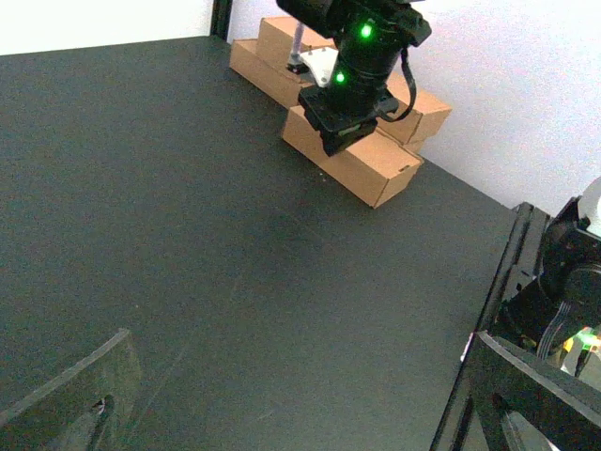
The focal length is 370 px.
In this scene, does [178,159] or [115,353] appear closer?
[115,353]

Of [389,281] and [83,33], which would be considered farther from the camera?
[83,33]

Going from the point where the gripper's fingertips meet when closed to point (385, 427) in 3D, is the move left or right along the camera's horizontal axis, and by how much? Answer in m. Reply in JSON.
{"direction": "right", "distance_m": 0.067}

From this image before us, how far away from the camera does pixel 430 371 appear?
13.47 inches

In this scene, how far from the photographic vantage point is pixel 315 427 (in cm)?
27.6

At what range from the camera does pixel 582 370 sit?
0.403 meters

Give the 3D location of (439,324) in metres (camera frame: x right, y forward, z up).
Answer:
(0.145, 0.387, -0.102)

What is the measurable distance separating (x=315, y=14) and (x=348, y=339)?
0.996 ft

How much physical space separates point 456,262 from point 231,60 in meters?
0.532

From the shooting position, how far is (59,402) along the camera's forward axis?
0.217ft

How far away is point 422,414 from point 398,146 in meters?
0.360

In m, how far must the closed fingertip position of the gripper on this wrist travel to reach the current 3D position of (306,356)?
0.235

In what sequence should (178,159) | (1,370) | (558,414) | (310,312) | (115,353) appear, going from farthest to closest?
(178,159), (310,312), (1,370), (115,353), (558,414)

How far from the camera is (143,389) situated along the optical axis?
0.261 meters

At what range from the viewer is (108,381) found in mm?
82

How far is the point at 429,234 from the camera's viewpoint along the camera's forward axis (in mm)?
499

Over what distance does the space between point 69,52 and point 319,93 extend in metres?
0.437

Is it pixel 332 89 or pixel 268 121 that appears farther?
pixel 268 121

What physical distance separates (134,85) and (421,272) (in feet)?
1.613

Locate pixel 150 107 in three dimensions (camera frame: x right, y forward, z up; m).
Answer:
(-0.216, 0.522, 0.172)

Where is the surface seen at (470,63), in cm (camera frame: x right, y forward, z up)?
(27.8, 59.8, 27.0)

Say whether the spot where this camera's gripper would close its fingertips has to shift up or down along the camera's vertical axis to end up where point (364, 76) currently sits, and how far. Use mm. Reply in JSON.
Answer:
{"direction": "up", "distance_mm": 175}

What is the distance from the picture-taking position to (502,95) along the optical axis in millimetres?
594

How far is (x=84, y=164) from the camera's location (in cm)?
40.3

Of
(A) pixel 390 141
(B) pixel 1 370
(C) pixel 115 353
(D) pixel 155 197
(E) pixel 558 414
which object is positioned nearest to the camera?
(E) pixel 558 414

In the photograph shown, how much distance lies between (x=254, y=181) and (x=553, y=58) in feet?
1.579

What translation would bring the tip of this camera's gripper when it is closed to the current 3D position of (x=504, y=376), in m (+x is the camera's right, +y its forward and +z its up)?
(0.043, -0.017, 0.001)
